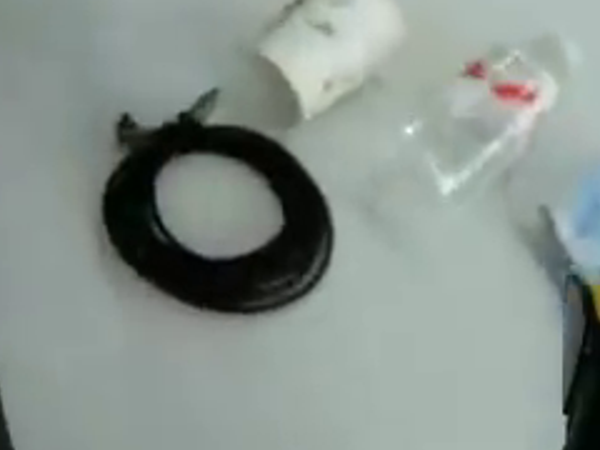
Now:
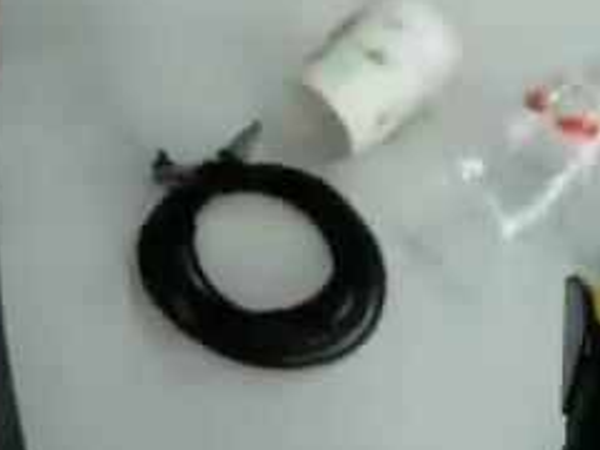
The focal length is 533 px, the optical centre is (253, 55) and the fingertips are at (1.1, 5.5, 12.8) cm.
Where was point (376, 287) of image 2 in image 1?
[324, 239]
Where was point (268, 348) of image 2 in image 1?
[225, 294]
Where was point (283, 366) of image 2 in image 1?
[239, 310]
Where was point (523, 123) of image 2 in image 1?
[464, 91]
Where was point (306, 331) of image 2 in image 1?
[258, 276]
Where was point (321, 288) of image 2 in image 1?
[272, 238]
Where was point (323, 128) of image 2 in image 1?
[276, 94]
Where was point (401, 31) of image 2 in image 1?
[349, 6]
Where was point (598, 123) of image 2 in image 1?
[536, 91]
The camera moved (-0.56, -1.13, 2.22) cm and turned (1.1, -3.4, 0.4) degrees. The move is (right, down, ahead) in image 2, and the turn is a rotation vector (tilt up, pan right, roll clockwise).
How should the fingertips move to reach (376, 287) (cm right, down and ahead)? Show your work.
Match in image 1: (324, 239)
Lens distortion: too large to triangulate
Depth ≈ 21.5 cm
Right of the camera ≈ 5.4 cm
Down from the camera ≈ 10.3 cm
From the fingertips = (right, down, depth) − fingertips = (5.4, 10.3, 21.5) − (1.1, 5.5, 12.8) = (4.3, 4.8, 8.7) cm
Would the fingertips close on that exact spot? no
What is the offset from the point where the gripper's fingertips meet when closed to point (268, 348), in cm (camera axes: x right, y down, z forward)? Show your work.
Match in image 1: (225, 294)
Lens distortion: too large to triangulate
Depth ≈ 19.4 cm
Right of the camera ≈ 0.6 cm
Down from the camera ≈ 12.0 cm
From the fingertips = (right, down, depth) − fingertips = (0.6, 12.0, 19.4) − (1.1, 5.5, 12.8) = (-0.5, 6.5, 6.6) cm
Would the fingertips close on that exact spot? no
